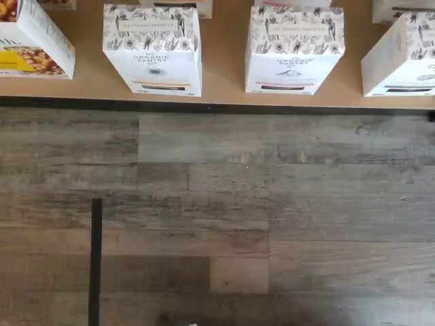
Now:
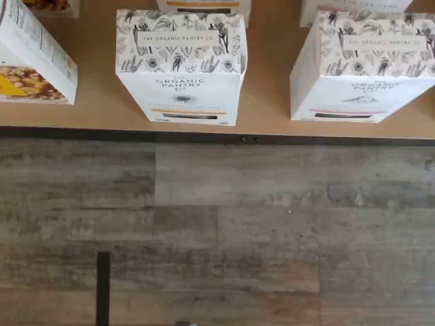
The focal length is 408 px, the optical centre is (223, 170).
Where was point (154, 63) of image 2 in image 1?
[131, 43]
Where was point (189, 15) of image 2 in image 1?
[156, 8]
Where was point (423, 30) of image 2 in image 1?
[326, 19]
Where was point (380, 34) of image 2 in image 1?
[295, 23]
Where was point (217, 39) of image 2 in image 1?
[176, 25]
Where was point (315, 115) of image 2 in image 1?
[261, 87]
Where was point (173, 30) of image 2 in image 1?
[145, 19]
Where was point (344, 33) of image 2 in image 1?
[269, 22]
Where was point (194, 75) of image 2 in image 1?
[160, 52]
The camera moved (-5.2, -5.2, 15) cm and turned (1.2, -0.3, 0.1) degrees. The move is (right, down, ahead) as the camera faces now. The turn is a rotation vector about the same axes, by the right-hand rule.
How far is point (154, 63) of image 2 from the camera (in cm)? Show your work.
Same point in image 1: (131, 43)
Lens distortion: small
With the camera's turn undone = (131, 43) rotated by (-1.2, 0.3, -0.1) degrees = (134, 53)
Parallax in x = 134 − 154 = -20 px
Pixels from centre = 134 − 223 = -89 px
Depth = (focal length × move right − pixels from centre × move ahead) / parallax = (408 × (-5.2) − (-89) × 15) / (-20) = (-2121.6 − (-1335)) / (-20) = -786.6 / (-20) = 39.3 cm
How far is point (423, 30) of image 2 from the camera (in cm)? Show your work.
Same point in image 1: (326, 19)
Lens distortion: small
With the camera's turn undone = (326, 19) rotated by (-1.2, 0.3, -0.1) degrees = (327, 28)
Parallax in x = 327 − 423 = -96 px
Pixels from centre = 327 − 223 = 104 px
Depth = (focal length × move right − pixels from centre × move ahead) / parallax = (408 × (-5.2) − 104 × 15) / (-96) = (-2121.6 − 1560) / (-96) = -3681.6 / (-96) = 38.4 cm
